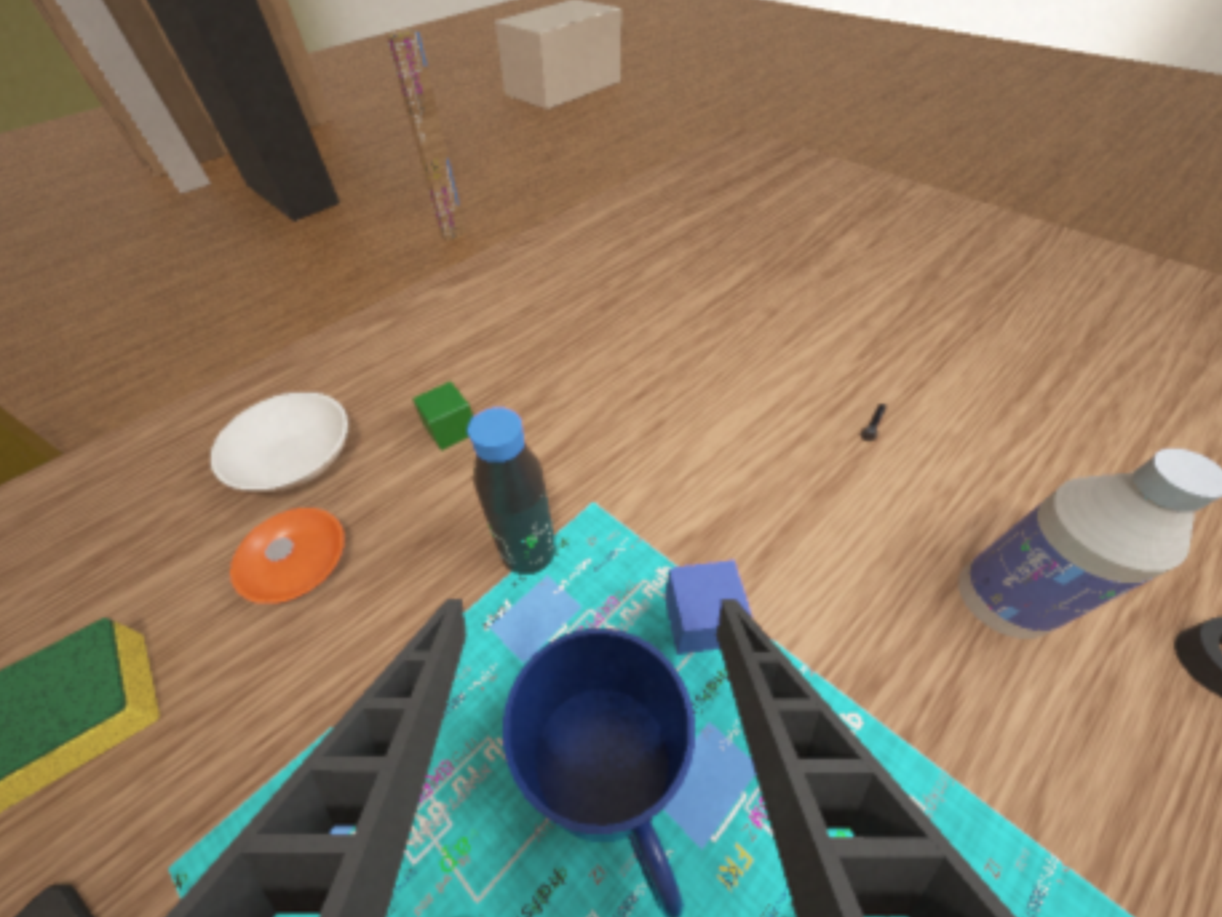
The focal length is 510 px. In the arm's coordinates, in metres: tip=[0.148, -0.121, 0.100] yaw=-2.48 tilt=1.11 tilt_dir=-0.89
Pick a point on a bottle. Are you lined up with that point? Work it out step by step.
Bottle: pixel (512, 493)
Going straight down, the gripper lands at: (600, 728)
Gap right in the picture ≈ -0.050 m
Gap up in the picture ≈ 0.112 m
Picture right, in the arm's axes = (cos(yaw), sin(yaw)) = (cos(-2.48), sin(-2.48)) = (-0.789, -0.614)
Picture up, in the arm's axes = (-sin(yaw), cos(yaw)) = (0.614, -0.789)
Move = gap right × picture right + gap up × picture up = -0.050 × (-0.789, -0.614) + 0.112 × (0.614, -0.789) = (0.108, -0.058) m
Goal = tip + move = (0.148, -0.121) + (0.108, -0.058) = (0.256, -0.179) m
Distance to move = √(0.108² + (-0.058)²) = 0.123 m
Lined up (within 0.02 m)? 0.123 ≥ 0.02, so no
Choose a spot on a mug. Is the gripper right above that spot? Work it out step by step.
Mug: pixel (602, 744)
Going straight down, the gripper lands at: (600, 728)
Gap right in the picture ≈ 0.002 m
Gap up in the picture ≈ -0.009 m
Picture right, in the arm's axes = (cos(yaw), sin(yaw)) = (cos(-2.48), sin(-2.48)) = (-0.789, -0.614)
Picture up, in the arm's axes = (-sin(yaw), cos(yaw)) = (0.614, -0.789)
Move = gap right × picture right + gap up × picture up = 0.002 × (-0.789, -0.614) + (-0.009) × (0.614, -0.789) = (-0.007, 0.006) m
Goal = tip + move = (0.148, -0.121) + (-0.007, 0.006) = (0.141, -0.115) m
Distance to move = √((-0.007)² + 0.006²) = 0.009 m
Lined up (within 0.02 m)? 0.009 < 0.02, so yes
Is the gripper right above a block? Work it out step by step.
Block: pixel (699, 602)
Going straight down, the gripper lands at: (600, 728)
Gap right in the picture ≈ 0.064 m
Gap up in the picture ≈ 0.066 m
Picture right, in the arm's axes = (cos(yaw), sin(yaw)) = (cos(-2.48), sin(-2.48)) = (-0.789, -0.614)
Picture up, in the arm's axes = (-sin(yaw), cos(yaw)) = (0.614, -0.789)
Move = gap right × picture right + gap up × picture up = 0.064 × (-0.789, -0.614) + 0.066 × (0.614, -0.789) = (-0.010, -0.091) m
Goal = tip + move = (0.148, -0.121) + (-0.010, -0.091) = (0.138, -0.212) m
Distance to move = √((-0.010)² + (-0.091)²) = 0.092 m
Lined up (within 0.02 m)? 0.092 ≥ 0.02, so no
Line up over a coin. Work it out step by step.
Coin: pixel (279, 549)
Going straight down, the gripper lands at: (600, 728)
Gap right in the picture ≈ -0.251 m
Gap up in the picture ≈ 0.132 m
Picture right, in the arm's axes = (cos(yaw), sin(yaw)) = (cos(-2.48), sin(-2.48)) = (-0.789, -0.614)
Picture up, in the arm's axes = (-sin(yaw), cos(yaw)) = (0.614, -0.789)
Move = gap right × picture right + gap up × picture up = -0.251 × (-0.789, -0.614) + 0.132 × (0.614, -0.789) = (0.279, 0.050) m
Goal = tip + move = (0.148, -0.121) + (0.279, 0.050) = (0.427, -0.071) m
Distance to move = √(0.279² + 0.050²) = 0.283 m
Lined up to begin with (within 0.02 m)? 0.283 ≥ 0.02, so no
